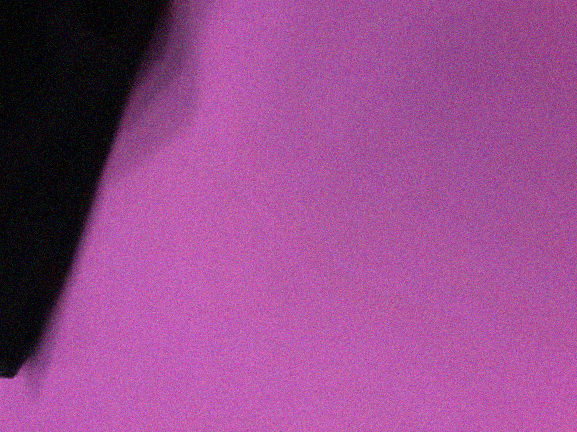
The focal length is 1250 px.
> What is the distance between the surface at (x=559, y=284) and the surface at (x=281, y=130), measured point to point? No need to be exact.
About 3 inches
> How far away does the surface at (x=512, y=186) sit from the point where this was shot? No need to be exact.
About 6 inches
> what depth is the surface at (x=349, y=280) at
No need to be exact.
About 8 inches
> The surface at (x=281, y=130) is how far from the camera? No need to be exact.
About 8 inches
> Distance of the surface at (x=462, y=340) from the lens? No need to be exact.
About 7 inches
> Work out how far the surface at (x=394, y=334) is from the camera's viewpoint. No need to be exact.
About 7 inches
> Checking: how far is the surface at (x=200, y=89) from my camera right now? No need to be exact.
About 9 inches
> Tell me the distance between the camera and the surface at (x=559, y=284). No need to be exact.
About 6 inches
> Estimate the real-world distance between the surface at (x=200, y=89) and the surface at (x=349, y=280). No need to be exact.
About 2 inches
